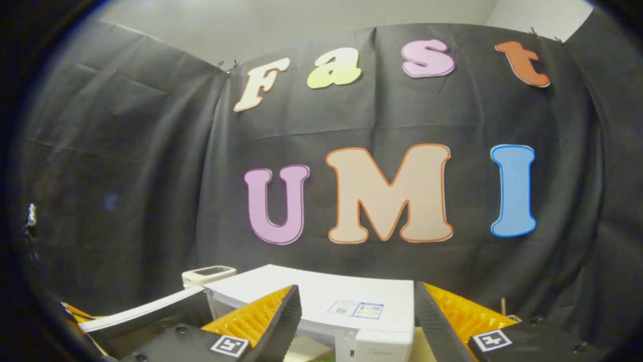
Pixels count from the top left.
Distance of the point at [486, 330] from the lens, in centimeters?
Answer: 6.0 centimeters
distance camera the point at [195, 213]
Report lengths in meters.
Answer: 0.949 meters
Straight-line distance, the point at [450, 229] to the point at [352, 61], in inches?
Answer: 31.2 inches
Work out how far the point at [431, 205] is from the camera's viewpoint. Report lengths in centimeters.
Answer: 57.4 centimeters
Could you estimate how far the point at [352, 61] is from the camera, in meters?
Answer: 0.792 meters
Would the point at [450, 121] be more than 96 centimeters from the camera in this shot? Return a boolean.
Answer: false
